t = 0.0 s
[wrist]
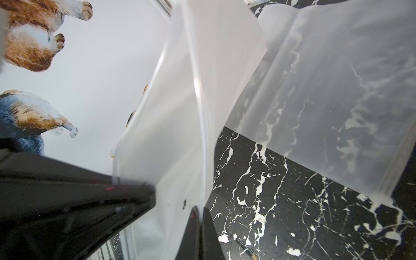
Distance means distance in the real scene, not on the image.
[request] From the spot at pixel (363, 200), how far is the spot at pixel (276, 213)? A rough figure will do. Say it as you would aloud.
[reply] Ninety-two millimetres
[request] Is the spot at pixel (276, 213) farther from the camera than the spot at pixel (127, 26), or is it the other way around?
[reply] The spot at pixel (127, 26)
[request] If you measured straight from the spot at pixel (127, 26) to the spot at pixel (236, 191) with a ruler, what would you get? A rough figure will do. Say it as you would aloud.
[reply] Five hundred forty-two millimetres
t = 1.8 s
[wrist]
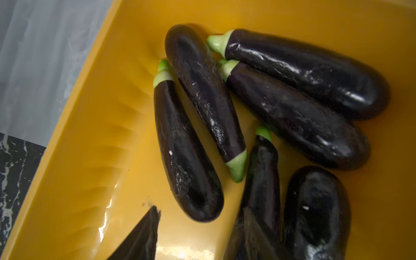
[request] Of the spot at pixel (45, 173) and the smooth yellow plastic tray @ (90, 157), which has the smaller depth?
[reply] The spot at pixel (45, 173)
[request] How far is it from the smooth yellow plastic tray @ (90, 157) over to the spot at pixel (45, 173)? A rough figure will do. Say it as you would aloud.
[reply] Thirty-two millimetres
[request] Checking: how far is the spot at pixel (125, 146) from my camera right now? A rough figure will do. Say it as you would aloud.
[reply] One hundred sixty-three millimetres
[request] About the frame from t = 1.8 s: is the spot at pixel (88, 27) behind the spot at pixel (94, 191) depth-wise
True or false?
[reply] True
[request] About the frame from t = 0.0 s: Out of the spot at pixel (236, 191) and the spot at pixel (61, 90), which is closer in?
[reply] The spot at pixel (236, 191)
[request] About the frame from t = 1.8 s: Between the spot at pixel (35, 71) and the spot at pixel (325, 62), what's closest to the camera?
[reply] The spot at pixel (325, 62)
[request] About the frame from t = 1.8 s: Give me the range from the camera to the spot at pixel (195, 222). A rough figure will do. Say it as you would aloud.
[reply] One hundred fifty-three millimetres
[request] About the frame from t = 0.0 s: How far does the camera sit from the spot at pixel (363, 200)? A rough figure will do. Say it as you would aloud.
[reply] One hundred fifty-seven millimetres
